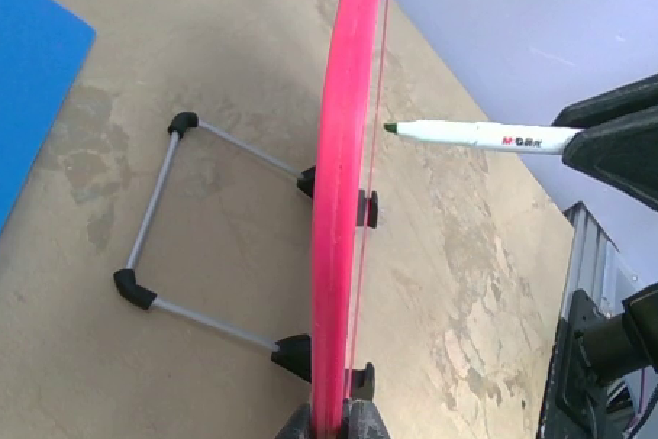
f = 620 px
Query: How far must you still advance to be level with the white marker at (484,135)? No need to be exact.
Result: 120mm
Query: The gripper needs to line up with the white marker at (484,135); what side-to-side move does that take? No need to be exact.
Result: right 49mm
